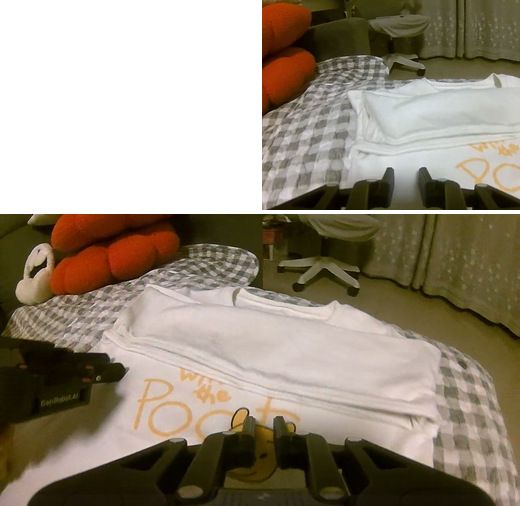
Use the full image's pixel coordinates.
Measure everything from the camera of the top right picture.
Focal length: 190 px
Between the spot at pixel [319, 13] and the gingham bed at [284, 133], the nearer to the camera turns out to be the gingham bed at [284, 133].
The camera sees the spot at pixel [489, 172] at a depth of 14 centimeters.
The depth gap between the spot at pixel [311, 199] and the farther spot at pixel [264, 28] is 21 centimeters.
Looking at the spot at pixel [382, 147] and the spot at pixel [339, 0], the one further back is the spot at pixel [339, 0].
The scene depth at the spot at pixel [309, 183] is 16 centimeters.
